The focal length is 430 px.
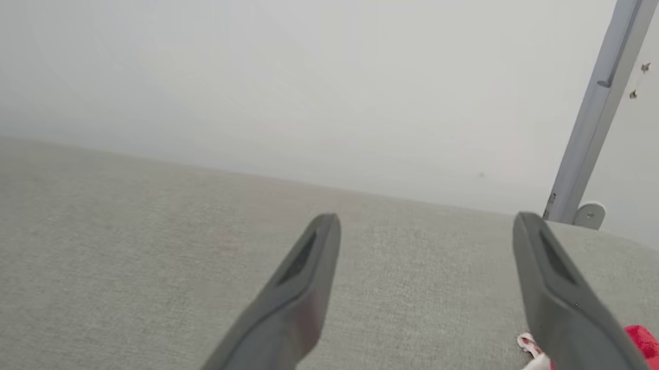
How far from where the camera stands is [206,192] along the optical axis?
0.447m

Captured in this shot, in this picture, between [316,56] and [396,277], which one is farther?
[316,56]

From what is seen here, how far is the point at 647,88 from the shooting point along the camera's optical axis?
18.59 inches

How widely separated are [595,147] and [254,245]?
448mm

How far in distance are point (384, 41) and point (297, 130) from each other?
173 millimetres

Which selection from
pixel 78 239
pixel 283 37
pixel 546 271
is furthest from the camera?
pixel 283 37

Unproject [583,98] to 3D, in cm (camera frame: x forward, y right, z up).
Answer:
(48.6, 32.0, 10.8)

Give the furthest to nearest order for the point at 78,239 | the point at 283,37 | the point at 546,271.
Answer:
the point at 283,37
the point at 78,239
the point at 546,271

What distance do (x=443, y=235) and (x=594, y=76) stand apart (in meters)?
0.293

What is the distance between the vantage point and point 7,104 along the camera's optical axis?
26.17 inches

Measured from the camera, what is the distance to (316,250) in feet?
0.310

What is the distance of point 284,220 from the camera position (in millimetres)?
409

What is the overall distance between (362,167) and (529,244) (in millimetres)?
518

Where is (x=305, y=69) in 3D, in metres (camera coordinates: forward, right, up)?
(0.540, -0.029, 0.144)

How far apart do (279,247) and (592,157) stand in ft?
1.419

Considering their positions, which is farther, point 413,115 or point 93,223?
point 413,115

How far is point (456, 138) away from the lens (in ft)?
1.789

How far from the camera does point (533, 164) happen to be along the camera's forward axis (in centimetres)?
54.2

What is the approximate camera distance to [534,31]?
1.466ft

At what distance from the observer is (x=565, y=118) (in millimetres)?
496

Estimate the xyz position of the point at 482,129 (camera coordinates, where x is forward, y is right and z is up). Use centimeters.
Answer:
(52.9, 19.8, 7.2)

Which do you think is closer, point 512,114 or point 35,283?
point 35,283

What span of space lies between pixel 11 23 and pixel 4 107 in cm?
13.0
